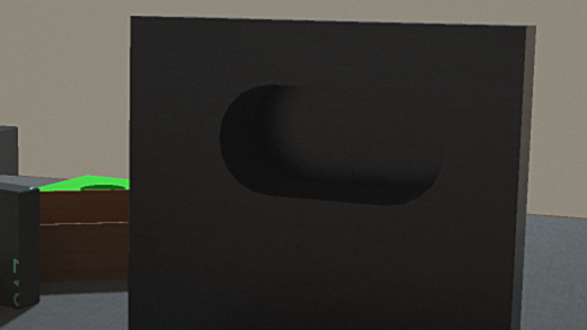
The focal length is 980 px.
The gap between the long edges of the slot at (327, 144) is 54 millimetres.
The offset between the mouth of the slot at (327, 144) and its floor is 48 millimetres.
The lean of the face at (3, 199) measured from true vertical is 0°.
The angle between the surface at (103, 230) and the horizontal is 90°.
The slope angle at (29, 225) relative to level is 90°.
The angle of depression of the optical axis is 9°.
